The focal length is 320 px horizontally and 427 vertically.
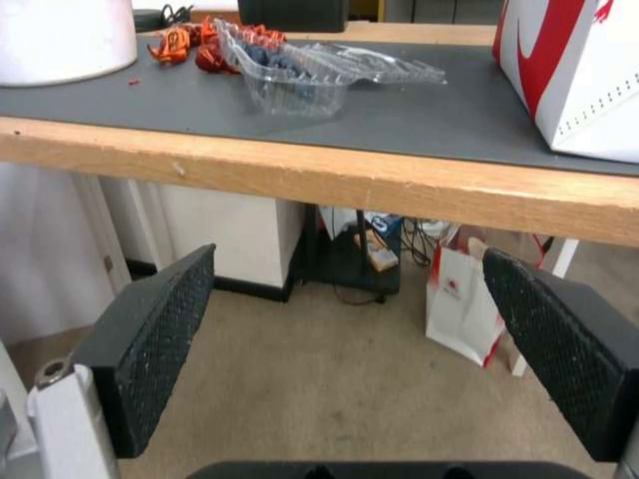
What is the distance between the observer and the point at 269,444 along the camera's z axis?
927 millimetres

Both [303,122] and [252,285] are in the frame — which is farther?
[252,285]

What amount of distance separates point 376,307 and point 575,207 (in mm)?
1077

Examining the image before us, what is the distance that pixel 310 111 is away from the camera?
30.2 cm

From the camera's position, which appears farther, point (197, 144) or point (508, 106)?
point (508, 106)

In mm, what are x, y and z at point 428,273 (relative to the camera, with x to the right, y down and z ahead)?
(460, 96, 1387)

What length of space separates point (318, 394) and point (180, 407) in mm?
430

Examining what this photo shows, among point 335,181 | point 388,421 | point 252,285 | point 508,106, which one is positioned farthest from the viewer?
point 252,285

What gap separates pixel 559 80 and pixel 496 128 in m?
0.055

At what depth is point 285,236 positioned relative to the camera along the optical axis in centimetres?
122.6

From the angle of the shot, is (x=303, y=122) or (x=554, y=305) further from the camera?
(x=303, y=122)

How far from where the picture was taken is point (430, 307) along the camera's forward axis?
1119 mm

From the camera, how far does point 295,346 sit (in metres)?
1.146

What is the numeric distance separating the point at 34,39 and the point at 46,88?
0.139ft

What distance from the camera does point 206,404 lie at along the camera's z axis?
1006mm

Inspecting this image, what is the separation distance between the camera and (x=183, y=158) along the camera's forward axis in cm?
26.4

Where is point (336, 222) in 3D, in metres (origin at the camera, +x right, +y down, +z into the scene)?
(0.065, -0.064, 1.349)

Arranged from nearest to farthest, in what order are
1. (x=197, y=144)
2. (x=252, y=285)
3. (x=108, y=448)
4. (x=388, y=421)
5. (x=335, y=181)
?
(x=108, y=448)
(x=335, y=181)
(x=197, y=144)
(x=388, y=421)
(x=252, y=285)

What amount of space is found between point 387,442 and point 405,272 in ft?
1.950

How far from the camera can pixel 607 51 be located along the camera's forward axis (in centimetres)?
21.1

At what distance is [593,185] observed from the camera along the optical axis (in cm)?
21.7

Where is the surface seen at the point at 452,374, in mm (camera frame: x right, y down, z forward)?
(434, 323, 1063)

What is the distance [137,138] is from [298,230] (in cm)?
108.0
